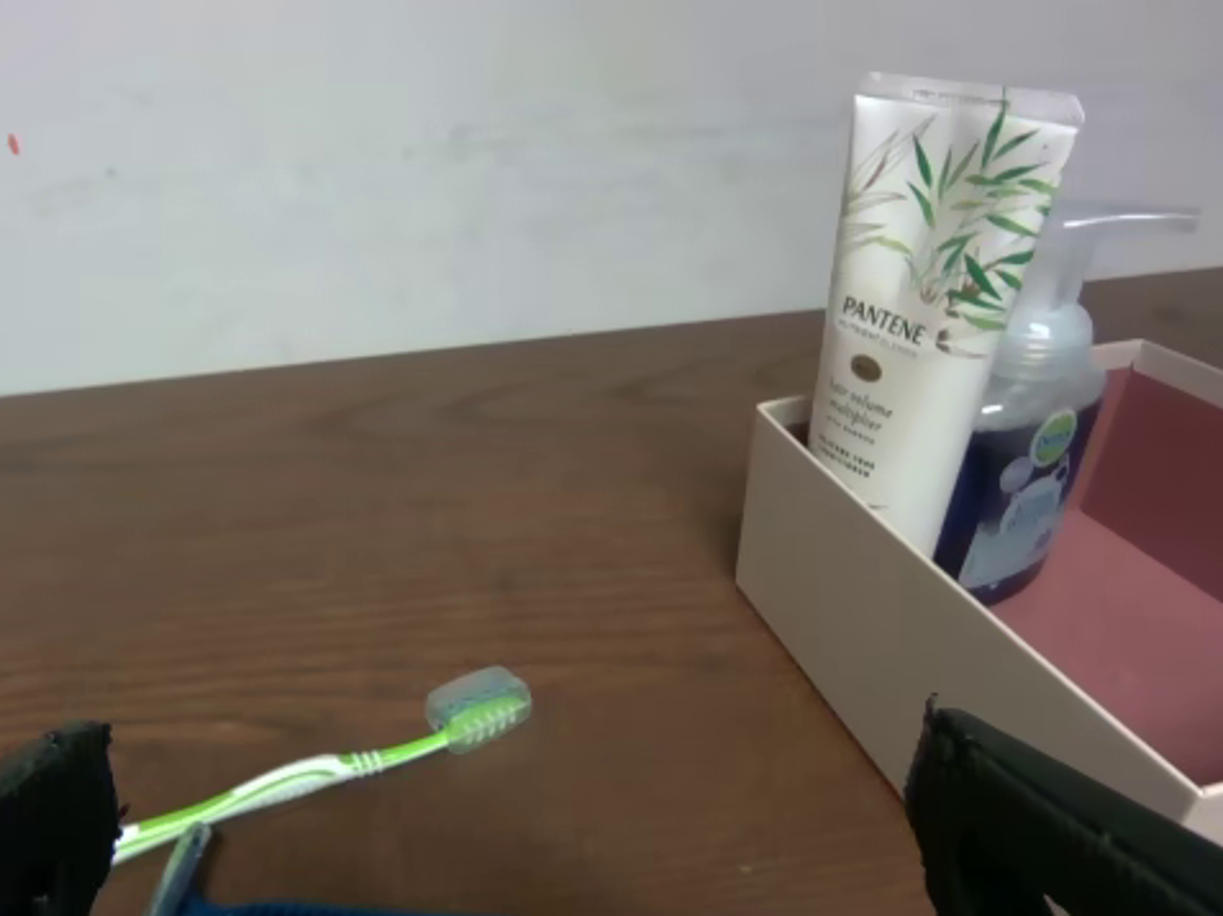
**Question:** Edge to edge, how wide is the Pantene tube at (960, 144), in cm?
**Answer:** The Pantene tube at (960, 144) is roughly 5.4 centimetres across.

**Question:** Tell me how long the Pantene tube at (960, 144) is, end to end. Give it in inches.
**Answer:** The object referred to as the Pantene tube at (960, 144) is roughly 5.1 inches long.

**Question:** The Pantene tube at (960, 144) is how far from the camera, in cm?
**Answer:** The camera is separated from the Pantene tube at (960, 144) by 23.8 centimetres.

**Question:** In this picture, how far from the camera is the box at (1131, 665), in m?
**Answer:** The depth of the box at (1131, 665) is 0.326 metres.

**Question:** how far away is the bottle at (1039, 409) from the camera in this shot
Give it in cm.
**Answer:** The z-distance from the camera to the bottle at (1039, 409) is 30.0 centimetres.

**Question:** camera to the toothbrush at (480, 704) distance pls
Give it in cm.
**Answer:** In camera coordinates, the toothbrush at (480, 704) has a depth of 31.7 centimetres.

